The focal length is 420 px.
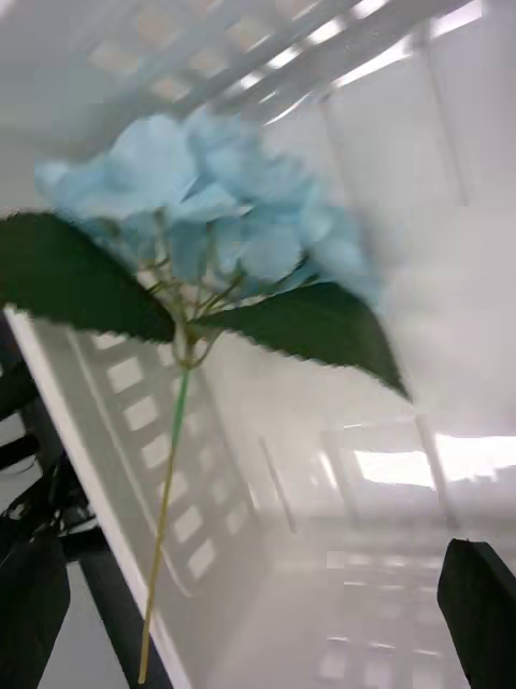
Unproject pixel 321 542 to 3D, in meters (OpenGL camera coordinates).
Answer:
(0.047, -0.140, -0.298)

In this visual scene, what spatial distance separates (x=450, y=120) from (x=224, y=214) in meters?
0.117

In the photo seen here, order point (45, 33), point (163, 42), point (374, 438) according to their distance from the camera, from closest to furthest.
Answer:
point (45, 33), point (163, 42), point (374, 438)

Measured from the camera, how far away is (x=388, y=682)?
8.50 inches

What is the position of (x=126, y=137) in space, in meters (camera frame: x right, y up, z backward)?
(-0.055, 0.089, -0.178)

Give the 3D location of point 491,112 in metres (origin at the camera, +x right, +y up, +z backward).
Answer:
(0.105, 0.104, -0.186)

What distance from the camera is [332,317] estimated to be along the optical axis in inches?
7.04

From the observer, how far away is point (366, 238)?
0.737 ft

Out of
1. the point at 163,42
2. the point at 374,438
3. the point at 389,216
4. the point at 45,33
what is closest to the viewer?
the point at 45,33

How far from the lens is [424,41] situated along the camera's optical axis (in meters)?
0.189

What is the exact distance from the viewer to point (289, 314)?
17.5 centimetres

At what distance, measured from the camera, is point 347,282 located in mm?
196

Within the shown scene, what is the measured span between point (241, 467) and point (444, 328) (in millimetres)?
172

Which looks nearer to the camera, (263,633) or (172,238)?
(172,238)

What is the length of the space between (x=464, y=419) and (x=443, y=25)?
0.190 m

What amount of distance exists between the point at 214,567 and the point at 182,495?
0.180 feet

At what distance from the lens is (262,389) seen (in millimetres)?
282

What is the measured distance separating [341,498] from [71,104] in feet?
0.908

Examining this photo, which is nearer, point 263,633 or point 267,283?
point 267,283

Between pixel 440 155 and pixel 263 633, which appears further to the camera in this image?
pixel 263 633

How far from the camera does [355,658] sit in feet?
0.769

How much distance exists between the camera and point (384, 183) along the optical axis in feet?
0.698

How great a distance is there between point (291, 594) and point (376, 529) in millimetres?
79
